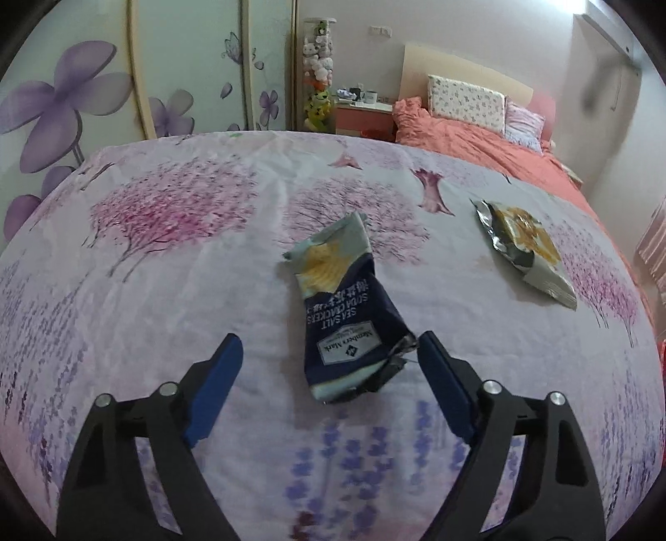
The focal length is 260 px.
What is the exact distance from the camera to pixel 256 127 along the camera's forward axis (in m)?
1.339

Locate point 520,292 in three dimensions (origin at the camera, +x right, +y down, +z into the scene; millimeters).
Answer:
(157, 17, 172)

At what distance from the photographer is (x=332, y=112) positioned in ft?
5.576

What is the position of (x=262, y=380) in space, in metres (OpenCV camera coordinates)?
(-0.036, 0.056, 0.122)

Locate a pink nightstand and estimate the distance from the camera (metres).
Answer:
(364, 116), 1.579 metres

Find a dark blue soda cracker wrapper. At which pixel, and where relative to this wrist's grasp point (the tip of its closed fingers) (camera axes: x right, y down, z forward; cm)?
[345, 316], offset (0.7, -1.4, -0.8)

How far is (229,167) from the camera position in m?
0.270

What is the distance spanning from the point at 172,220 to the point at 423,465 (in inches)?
10.48

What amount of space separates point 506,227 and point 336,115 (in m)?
1.819

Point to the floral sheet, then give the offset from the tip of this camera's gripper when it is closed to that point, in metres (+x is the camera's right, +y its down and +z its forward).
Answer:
(166, 271), offset (-0.125, -0.036, 0.033)

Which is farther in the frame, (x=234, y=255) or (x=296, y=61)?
(x=296, y=61)

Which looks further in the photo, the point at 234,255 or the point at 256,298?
the point at 234,255

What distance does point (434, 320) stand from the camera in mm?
153

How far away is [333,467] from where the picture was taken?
9.5cm

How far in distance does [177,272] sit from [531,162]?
6.407 feet

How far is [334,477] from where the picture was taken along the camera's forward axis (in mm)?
91

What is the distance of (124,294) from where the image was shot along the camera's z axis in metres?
0.146

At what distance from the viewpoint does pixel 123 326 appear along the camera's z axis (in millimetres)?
129

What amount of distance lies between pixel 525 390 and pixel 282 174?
292 millimetres

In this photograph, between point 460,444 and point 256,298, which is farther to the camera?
point 256,298
